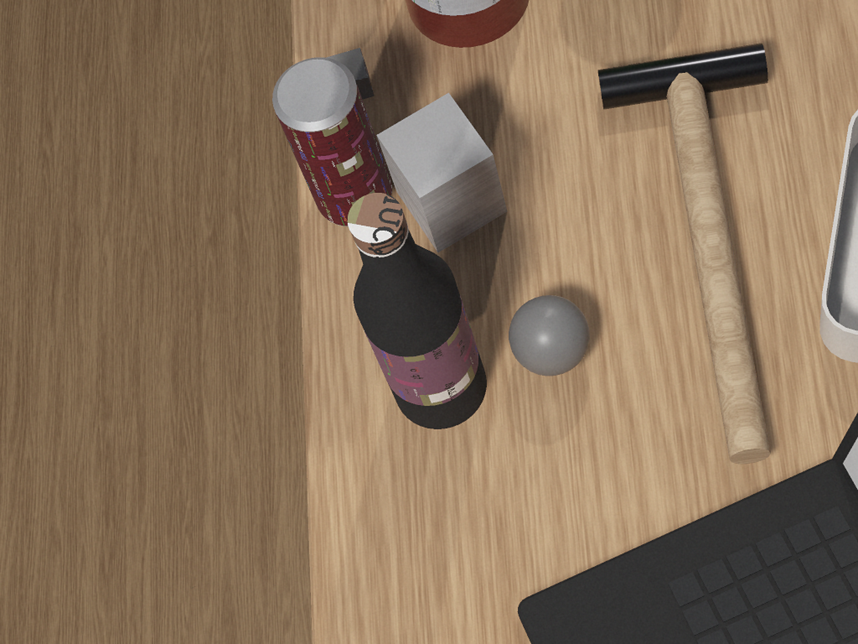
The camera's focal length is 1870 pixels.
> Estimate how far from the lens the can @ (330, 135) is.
1148 millimeters
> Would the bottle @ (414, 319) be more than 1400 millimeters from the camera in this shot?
No
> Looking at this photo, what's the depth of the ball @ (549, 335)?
1149 millimeters
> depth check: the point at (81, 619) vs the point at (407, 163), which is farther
The point at (81, 619)
